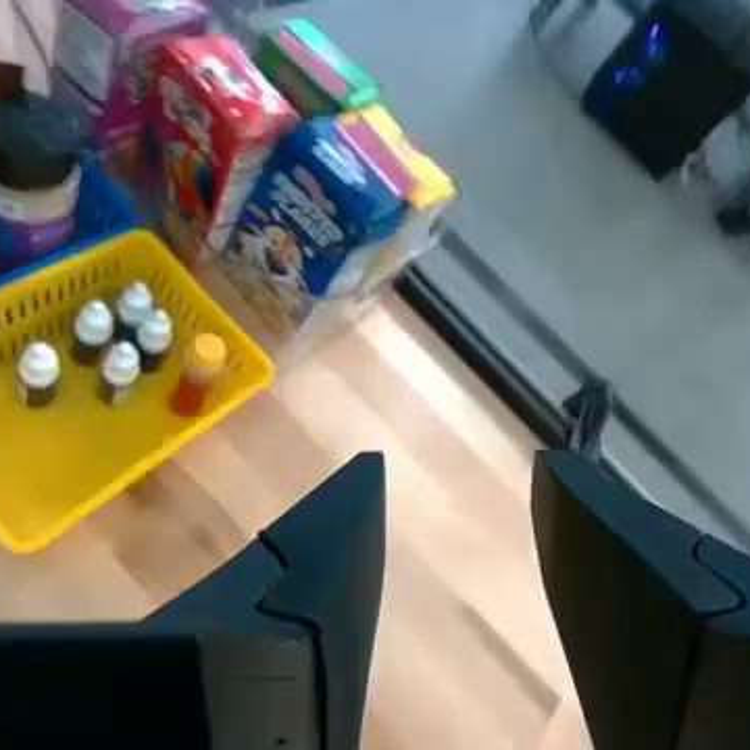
Spatially speaking, is the dark jar at (23, 184) on the right-hand side of the gripper? True or false?
=> false
Is advancing the gripper 50 centimetres enough to take its fingertips past the dark jar at (23, 184)? True or false?
=> true
